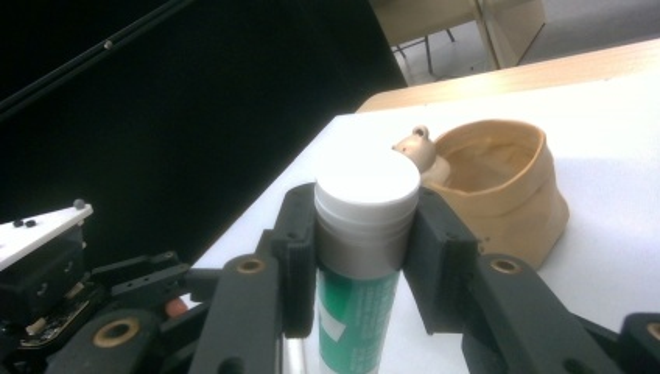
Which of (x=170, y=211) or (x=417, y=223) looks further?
(x=170, y=211)

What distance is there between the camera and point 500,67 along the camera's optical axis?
1601 mm

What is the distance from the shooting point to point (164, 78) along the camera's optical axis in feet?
3.452

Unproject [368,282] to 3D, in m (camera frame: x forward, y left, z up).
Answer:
(0.090, -0.010, -0.026)

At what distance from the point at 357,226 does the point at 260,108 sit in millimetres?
1158

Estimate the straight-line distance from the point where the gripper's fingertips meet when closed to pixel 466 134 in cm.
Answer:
15.5

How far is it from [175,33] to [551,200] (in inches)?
45.72

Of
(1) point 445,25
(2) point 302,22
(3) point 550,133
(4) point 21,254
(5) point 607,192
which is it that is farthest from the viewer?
(1) point 445,25

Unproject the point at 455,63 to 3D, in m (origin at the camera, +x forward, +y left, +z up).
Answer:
(2.040, -0.762, 0.749)

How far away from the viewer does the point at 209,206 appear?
1154 mm

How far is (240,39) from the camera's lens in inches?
44.74

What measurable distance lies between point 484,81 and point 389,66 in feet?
3.000

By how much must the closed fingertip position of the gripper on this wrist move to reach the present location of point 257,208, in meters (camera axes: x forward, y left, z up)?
(0.394, 0.116, -0.025)

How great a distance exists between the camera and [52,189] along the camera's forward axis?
951 mm

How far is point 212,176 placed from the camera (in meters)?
1.140

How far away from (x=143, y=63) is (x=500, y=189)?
113.8cm

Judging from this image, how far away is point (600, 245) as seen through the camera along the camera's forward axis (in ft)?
0.671

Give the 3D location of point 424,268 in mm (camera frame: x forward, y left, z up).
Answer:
(80, -23, -19)

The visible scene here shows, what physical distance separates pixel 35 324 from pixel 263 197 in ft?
1.155

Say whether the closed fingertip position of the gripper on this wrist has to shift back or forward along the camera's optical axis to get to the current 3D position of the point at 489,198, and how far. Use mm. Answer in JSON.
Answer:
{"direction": "forward", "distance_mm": 69}

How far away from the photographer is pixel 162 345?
0.201ft

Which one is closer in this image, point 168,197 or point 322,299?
point 322,299

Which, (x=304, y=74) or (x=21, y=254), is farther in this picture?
(x=304, y=74)

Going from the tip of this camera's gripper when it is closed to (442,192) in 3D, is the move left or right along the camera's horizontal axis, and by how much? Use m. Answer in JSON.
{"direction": "right", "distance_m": 0.058}

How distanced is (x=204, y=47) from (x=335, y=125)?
2.433 ft

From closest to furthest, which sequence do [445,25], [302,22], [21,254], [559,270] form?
[21,254], [559,270], [302,22], [445,25]

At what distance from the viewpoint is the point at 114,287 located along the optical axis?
22.1 cm
